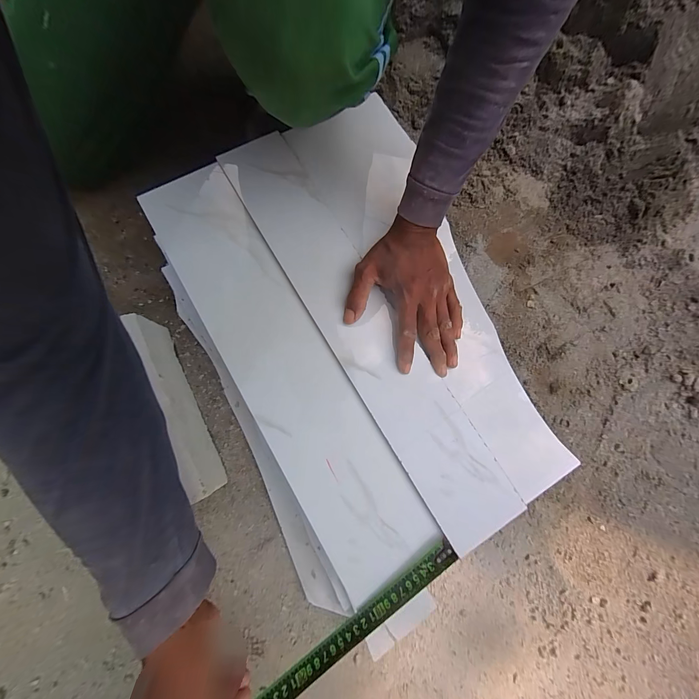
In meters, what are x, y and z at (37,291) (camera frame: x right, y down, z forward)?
(-0.173, -0.032, 0.168)

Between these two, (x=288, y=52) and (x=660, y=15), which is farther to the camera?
(x=660, y=15)

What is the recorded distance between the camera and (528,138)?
0.539 meters

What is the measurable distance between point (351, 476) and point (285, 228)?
0.334 m

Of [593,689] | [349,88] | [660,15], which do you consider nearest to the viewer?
[349,88]

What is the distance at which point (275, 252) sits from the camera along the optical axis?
16.00 inches

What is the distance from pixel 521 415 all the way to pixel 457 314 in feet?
0.494

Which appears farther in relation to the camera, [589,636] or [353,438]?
[589,636]

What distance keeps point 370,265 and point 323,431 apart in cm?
21.1

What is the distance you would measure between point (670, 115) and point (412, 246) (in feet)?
1.983

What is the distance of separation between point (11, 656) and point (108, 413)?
0.490 meters

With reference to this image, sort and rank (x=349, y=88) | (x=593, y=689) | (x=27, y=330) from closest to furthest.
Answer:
1. (x=27, y=330)
2. (x=349, y=88)
3. (x=593, y=689)

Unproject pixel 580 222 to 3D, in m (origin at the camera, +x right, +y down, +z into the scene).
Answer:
(0.407, -0.224, 0.532)

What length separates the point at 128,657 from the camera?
0.399 m

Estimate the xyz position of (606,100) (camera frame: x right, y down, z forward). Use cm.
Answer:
(43.5, -42.1, 51.2)

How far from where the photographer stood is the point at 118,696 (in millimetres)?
395

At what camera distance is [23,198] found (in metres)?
0.153

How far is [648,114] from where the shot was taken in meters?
0.537

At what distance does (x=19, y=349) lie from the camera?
173 millimetres

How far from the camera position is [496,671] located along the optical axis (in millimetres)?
408

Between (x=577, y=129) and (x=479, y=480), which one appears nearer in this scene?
(x=479, y=480)

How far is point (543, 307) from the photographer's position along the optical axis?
0.496 meters

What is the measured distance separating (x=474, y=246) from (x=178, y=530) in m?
0.555
